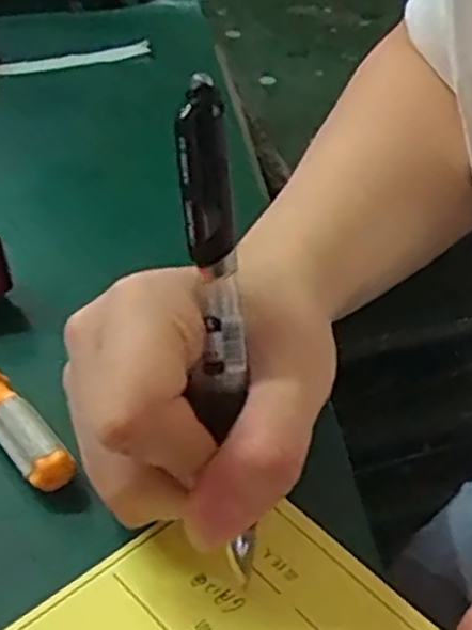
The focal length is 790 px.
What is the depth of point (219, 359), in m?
0.222
